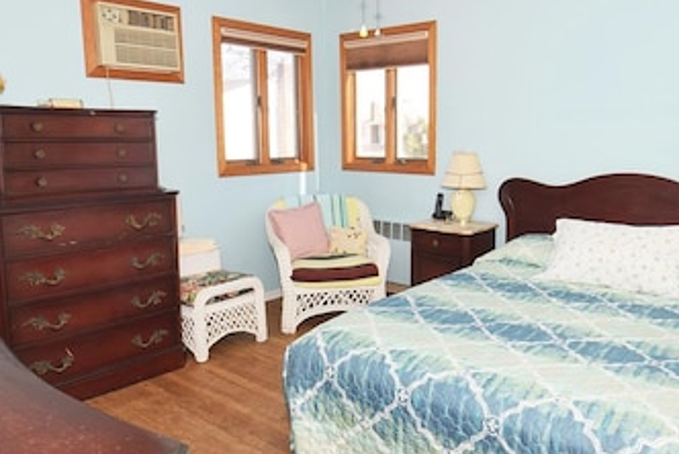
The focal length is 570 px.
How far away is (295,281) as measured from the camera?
3.97 m

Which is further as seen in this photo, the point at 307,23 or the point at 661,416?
the point at 307,23

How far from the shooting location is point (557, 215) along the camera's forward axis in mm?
3651

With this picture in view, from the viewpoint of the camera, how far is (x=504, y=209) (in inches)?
155

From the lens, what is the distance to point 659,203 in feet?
10.6

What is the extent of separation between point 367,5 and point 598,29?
1917mm

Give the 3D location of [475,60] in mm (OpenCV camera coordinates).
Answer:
(998, -1213, 4040)

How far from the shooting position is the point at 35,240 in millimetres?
3025

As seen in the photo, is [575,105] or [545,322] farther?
[575,105]

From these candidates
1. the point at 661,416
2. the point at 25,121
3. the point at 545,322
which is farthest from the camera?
the point at 25,121

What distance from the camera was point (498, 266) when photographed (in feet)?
10.9

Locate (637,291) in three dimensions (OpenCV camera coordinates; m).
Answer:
(1.50, 0.32, 2.77)

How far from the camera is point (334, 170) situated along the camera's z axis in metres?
5.08

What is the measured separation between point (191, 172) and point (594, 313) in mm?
2935

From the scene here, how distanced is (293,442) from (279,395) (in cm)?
81

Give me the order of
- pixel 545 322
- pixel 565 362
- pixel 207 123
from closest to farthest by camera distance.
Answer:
pixel 565 362 < pixel 545 322 < pixel 207 123

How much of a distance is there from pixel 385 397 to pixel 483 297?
89 centimetres

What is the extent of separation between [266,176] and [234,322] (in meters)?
1.36

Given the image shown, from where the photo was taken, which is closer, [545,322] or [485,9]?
[545,322]

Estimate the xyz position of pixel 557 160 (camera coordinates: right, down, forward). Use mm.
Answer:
(1465, -448, 3698)

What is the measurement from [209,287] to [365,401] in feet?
6.03

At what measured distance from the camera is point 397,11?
14.6ft

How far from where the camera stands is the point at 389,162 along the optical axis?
15.4ft
